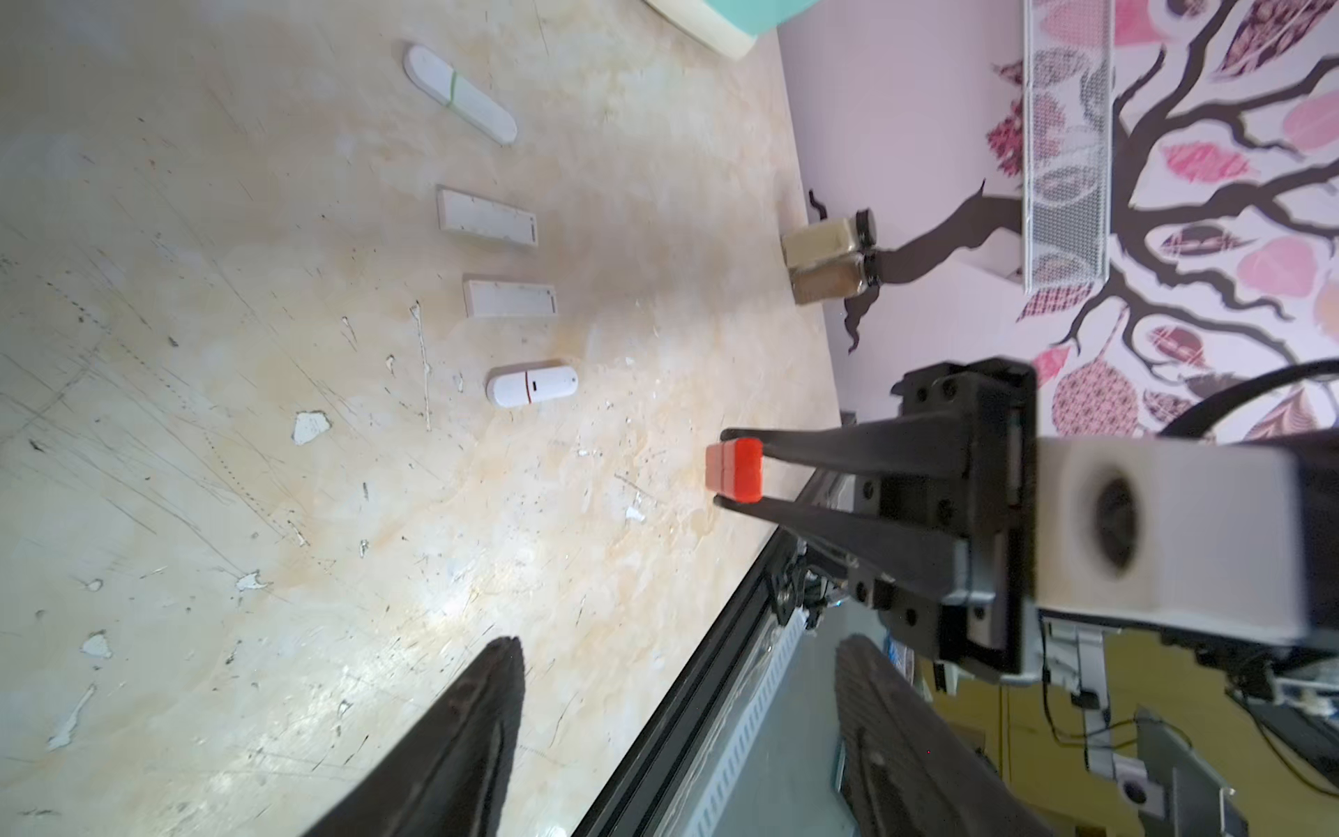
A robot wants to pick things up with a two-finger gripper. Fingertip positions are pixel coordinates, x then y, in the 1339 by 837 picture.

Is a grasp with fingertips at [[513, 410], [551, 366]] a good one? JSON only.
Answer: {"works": false, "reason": "too_narrow"}

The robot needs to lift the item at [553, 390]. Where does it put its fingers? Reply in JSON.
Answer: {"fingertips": [[527, 352], [538, 421]]}

